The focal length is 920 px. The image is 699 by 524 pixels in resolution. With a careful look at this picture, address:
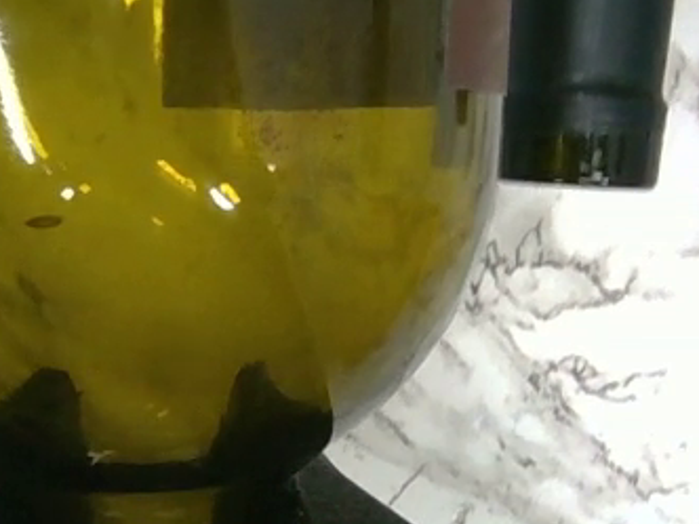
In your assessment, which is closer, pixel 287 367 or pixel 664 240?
pixel 287 367

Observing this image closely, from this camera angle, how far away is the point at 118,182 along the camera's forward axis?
75 mm

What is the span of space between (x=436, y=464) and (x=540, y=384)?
1.39 inches

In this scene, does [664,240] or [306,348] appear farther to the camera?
[664,240]

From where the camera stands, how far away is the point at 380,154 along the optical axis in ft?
0.28

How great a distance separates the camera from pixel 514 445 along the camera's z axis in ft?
0.85

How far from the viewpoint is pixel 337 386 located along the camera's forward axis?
0.09 meters

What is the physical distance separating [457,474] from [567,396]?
3.6 centimetres

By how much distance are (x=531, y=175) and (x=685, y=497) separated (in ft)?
0.46

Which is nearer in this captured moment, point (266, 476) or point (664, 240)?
point (266, 476)

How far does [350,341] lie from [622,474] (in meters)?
0.20

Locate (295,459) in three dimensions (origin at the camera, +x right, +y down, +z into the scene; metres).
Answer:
(-0.006, 0.021, 0.096)

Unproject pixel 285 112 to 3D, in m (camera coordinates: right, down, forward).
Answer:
(-0.006, -0.013, 0.079)

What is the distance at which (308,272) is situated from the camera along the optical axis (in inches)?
3.27

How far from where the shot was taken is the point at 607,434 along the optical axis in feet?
0.85

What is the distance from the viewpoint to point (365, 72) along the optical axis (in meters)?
0.08

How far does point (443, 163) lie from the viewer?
9.2cm
